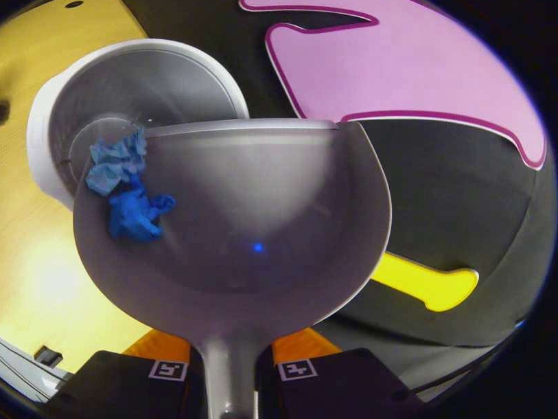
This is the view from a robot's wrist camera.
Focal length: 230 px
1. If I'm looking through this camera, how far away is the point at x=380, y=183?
Looks like 15 cm.
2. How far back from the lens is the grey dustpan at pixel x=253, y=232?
Somewhere near 17 cm.
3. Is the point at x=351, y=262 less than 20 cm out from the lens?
yes
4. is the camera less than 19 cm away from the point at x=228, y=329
yes
